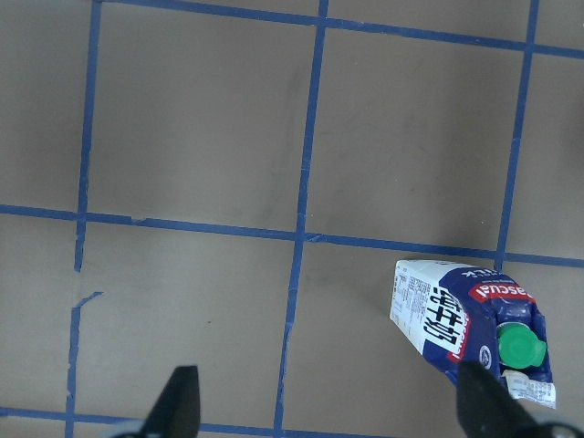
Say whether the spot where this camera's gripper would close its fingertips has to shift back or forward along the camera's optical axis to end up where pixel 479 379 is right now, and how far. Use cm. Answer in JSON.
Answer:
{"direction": "back", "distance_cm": 3.0}

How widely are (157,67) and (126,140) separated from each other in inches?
3.44

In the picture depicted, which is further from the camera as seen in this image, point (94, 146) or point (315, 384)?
point (315, 384)

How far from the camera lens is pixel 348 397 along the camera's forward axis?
0.50 m

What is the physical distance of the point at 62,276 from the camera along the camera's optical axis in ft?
1.56

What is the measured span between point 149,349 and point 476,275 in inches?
14.33

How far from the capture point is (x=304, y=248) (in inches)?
19.05

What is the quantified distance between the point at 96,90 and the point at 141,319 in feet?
0.85

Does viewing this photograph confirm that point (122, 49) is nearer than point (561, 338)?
Yes

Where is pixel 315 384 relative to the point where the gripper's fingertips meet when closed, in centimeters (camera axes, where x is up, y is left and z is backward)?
(-14.0, -1.0, -34.0)

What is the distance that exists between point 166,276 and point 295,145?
20.8 cm

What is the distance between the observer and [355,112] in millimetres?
471

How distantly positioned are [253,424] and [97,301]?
0.23 meters

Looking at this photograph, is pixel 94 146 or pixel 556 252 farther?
pixel 556 252

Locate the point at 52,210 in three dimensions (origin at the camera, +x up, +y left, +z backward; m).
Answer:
(0.006, 0.272, -0.468)

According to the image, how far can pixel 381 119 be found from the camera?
47.3 cm

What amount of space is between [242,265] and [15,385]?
0.981 feet

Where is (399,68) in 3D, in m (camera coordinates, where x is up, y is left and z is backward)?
(0.164, -0.113, -0.469)

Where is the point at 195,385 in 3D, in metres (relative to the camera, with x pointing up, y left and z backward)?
(-0.056, 0.034, -0.139)

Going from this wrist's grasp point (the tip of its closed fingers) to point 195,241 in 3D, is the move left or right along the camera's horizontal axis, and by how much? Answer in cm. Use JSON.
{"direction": "left", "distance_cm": 12.6}

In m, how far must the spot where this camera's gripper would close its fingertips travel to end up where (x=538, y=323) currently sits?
0.23

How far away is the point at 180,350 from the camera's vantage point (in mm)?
489

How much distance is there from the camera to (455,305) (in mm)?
362

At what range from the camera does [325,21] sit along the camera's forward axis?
461 mm

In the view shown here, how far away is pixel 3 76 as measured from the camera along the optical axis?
0.45m
